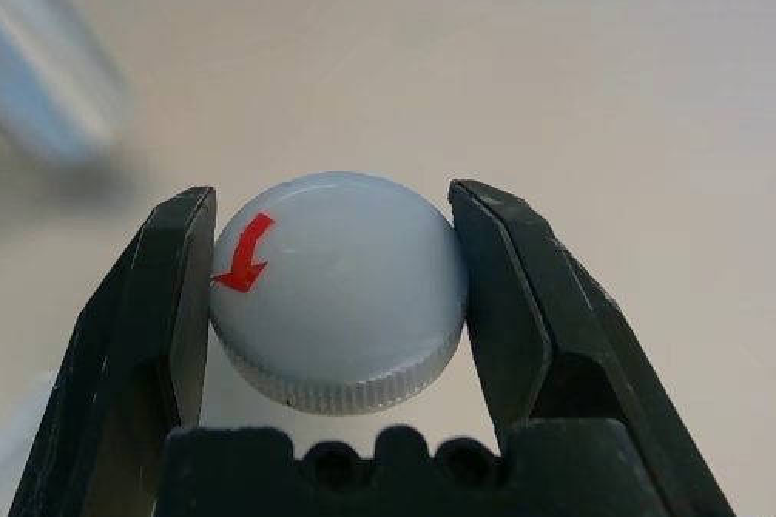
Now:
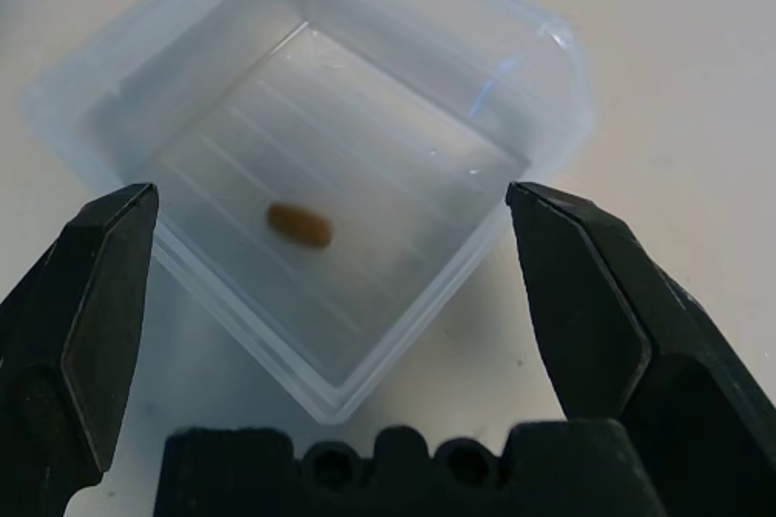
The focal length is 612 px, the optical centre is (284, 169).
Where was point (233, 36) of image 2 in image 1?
hidden
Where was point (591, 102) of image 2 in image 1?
hidden
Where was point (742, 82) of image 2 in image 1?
hidden
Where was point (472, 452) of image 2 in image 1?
on the gripper
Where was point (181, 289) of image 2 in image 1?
out of view
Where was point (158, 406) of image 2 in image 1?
out of view
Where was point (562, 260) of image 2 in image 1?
on the gripper
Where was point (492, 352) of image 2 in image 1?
out of view
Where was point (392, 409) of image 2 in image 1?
out of view
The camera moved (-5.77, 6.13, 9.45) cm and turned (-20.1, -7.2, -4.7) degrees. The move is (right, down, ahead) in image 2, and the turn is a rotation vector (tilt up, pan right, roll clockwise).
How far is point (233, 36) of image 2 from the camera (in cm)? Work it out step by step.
Match in image 1: hidden, so can't triangulate
Estimated depth: about 19.6 cm
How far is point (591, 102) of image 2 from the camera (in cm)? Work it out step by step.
Match in image 1: hidden, so can't triangulate
Estimated depth: about 17.9 cm
